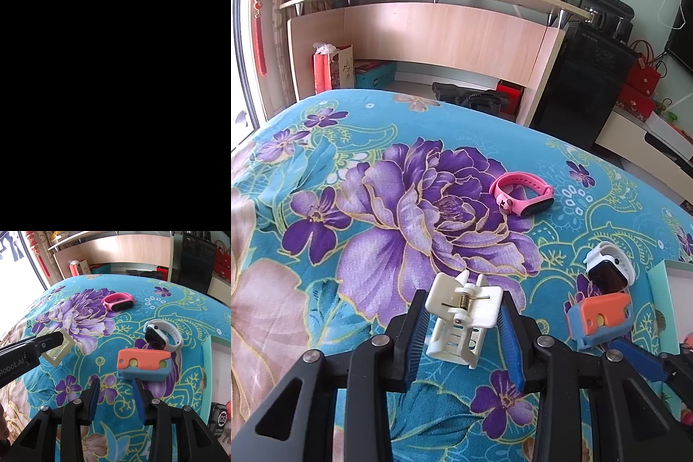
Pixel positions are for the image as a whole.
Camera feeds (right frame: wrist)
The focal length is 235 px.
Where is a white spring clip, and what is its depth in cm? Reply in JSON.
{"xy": [464, 319], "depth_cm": 10.7}
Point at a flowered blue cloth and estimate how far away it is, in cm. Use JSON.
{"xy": [265, 233], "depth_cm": 15.3}
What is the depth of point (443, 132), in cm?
27.8
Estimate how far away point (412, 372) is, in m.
0.07
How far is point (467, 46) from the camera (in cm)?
95.9
